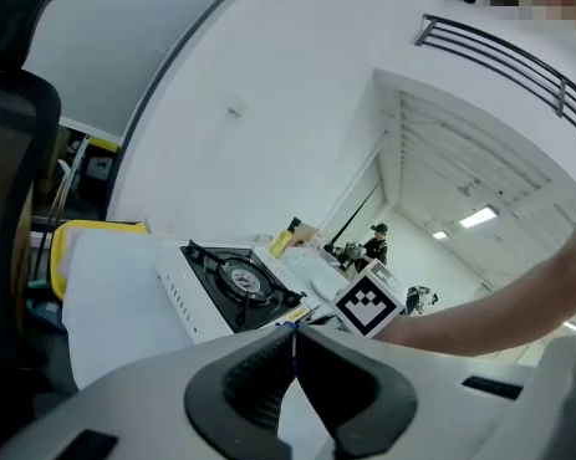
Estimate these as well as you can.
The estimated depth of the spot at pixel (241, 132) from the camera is 1.015 m.
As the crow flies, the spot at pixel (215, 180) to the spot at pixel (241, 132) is 0.328 m.
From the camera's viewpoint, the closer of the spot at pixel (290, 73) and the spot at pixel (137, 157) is the spot at pixel (137, 157).
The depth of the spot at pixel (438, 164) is 2.343 m.
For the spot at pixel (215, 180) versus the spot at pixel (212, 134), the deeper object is the spot at pixel (215, 180).
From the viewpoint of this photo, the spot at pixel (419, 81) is 1.129 m away.
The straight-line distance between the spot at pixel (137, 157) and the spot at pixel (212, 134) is 0.389 m.
